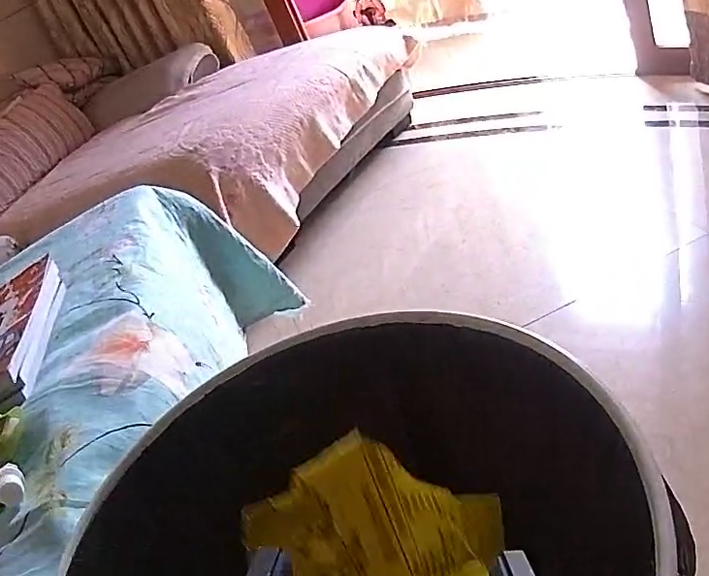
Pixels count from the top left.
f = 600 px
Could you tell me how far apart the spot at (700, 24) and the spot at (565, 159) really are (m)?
~0.664 meters
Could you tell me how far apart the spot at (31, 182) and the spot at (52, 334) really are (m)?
~1.963 meters
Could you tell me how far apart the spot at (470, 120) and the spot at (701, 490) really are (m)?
~1.496 meters
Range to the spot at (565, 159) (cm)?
~145.8 centimeters
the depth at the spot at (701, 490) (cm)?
~61.1 centimeters
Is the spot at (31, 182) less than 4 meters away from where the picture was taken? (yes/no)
yes
